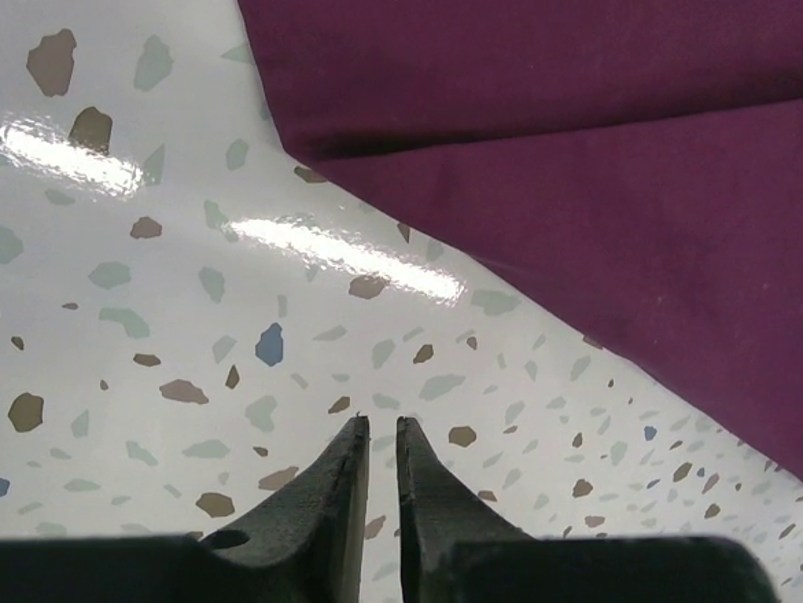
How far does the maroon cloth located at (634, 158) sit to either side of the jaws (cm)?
right 10.9 centimeters
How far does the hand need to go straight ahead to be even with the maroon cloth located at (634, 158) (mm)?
about 138 millimeters
